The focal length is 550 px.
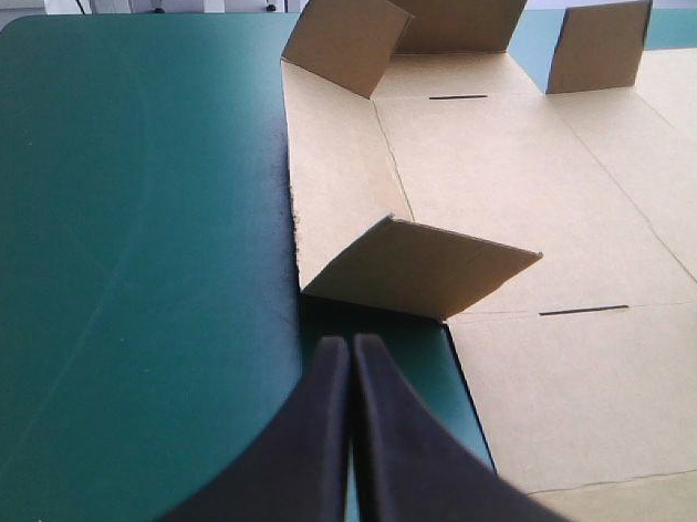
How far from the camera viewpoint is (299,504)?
2.47 inches

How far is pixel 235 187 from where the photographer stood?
42.0 cm

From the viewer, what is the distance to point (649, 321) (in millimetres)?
350

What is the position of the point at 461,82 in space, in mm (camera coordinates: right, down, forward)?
(117, -185, 559)

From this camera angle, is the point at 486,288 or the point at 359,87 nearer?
the point at 486,288

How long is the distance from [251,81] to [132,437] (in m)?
0.372

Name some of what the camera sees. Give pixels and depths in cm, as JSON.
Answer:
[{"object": "box", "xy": [528, 216], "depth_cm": 41.3}]

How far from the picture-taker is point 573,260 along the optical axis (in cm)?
38.4

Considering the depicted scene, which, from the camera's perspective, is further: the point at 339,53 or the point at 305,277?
the point at 339,53

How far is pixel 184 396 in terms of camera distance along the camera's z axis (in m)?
0.297

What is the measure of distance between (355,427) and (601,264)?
33.0 cm

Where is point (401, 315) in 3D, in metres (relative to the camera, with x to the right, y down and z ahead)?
(0.033, 0.034, 0.342)

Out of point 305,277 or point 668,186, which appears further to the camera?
point 668,186

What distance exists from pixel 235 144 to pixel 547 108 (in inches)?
11.94

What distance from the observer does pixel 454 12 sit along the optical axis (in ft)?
1.897

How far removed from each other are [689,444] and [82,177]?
0.430m

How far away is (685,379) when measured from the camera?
12.66 inches

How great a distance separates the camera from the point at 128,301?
1.107ft
